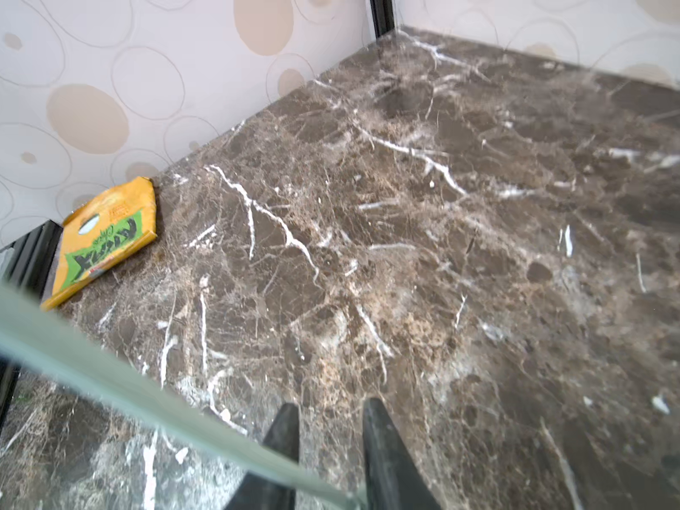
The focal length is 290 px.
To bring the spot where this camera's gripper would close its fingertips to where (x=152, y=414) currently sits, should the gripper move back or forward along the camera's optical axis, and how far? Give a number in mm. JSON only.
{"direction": "back", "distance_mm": 47}

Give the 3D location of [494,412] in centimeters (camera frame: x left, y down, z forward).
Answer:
(-9.1, 8.7, 17.4)

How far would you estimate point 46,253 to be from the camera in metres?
0.465

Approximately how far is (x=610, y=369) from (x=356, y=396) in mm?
150

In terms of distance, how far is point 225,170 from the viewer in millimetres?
427

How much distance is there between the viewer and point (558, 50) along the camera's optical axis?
13.42 inches

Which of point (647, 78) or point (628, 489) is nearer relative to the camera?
point (628, 489)

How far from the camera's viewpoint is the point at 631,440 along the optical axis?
0.498ft

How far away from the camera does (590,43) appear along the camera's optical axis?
0.313 meters

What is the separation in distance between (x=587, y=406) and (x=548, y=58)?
0.368 metres

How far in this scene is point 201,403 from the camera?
22.8 centimetres

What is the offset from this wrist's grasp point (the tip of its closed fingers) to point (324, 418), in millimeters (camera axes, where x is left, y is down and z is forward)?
(7, 56, 102)

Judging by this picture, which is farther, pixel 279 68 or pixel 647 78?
pixel 279 68

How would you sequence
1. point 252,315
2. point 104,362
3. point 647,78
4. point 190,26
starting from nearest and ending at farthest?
point 104,362 < point 252,315 < point 647,78 < point 190,26

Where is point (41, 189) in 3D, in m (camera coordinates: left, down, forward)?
(0.523, -0.107, 0.480)

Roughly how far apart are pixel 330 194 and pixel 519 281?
0.652ft

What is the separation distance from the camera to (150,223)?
0.383m

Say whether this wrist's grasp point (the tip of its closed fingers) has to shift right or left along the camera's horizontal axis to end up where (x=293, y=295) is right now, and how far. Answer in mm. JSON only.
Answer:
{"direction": "left", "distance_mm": 38}

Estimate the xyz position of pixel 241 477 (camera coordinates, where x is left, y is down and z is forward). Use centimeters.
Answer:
(6.7, 14.0, 19.2)

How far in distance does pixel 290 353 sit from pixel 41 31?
1.776 ft

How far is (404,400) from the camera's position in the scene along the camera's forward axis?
19.0cm

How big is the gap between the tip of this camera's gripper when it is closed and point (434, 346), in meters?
0.130

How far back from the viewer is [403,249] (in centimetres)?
25.6

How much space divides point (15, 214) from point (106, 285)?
1.057ft

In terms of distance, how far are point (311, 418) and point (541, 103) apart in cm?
36.3

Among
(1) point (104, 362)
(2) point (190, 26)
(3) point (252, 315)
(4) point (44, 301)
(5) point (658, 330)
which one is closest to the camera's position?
(1) point (104, 362)

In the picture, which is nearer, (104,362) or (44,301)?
(104,362)
